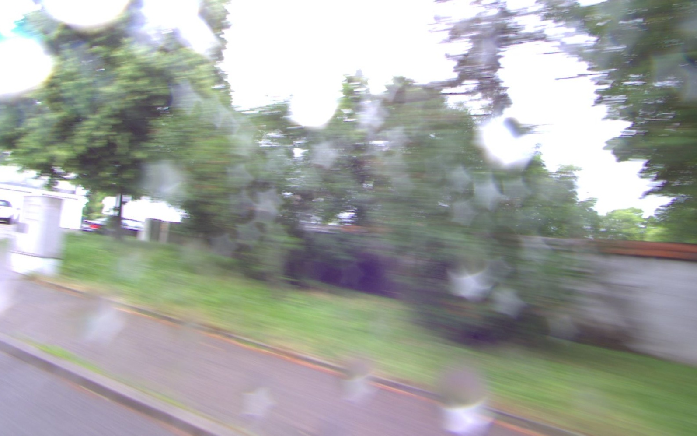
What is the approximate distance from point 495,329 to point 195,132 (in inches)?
278

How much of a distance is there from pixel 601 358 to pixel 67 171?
39.0ft

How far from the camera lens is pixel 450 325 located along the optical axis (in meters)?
6.53

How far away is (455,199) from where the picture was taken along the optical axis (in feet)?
17.8

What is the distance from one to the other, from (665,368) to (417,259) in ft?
12.5

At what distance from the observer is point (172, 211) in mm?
9874

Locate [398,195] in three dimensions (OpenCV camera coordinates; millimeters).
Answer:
(685, -287, 5848)

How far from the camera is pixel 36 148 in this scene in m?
10.6

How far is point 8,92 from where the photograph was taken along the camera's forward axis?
38.5ft

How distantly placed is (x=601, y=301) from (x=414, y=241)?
415 cm

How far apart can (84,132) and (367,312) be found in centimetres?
821

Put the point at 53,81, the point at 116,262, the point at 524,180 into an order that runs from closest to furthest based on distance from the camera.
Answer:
the point at 524,180 → the point at 116,262 → the point at 53,81

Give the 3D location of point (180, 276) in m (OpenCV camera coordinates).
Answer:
(-3.37, 1.15, 8.74)

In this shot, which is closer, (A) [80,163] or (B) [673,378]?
(B) [673,378]

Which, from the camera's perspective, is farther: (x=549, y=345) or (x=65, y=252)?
(x=65, y=252)

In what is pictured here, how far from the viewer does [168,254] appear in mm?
11770

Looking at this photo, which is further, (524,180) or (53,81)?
(53,81)

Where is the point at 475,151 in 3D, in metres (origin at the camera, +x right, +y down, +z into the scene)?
(2.04, -1.01, 6.94)

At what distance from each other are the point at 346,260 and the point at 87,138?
665 centimetres

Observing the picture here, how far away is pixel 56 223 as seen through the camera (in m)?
8.19

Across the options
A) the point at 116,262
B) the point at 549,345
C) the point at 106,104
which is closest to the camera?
the point at 549,345

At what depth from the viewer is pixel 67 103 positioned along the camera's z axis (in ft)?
34.4

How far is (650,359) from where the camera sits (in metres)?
6.44
